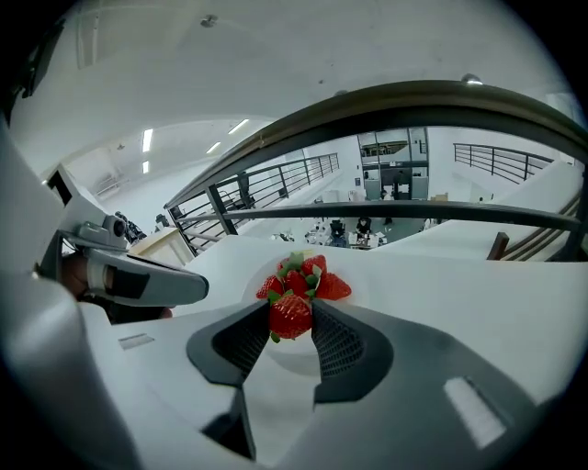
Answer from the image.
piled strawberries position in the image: (308, 279)
